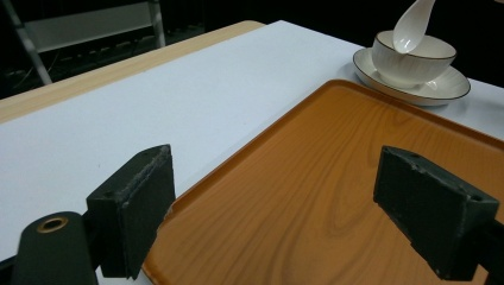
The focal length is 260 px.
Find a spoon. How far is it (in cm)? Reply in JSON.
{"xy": [411, 26], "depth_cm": 39.5}
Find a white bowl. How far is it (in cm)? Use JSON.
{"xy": [409, 61], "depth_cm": 36.2}
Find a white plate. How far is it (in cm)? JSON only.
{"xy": [443, 90], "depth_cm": 40.6}
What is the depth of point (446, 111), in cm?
38.6
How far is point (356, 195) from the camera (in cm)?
25.5
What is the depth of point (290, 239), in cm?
21.5
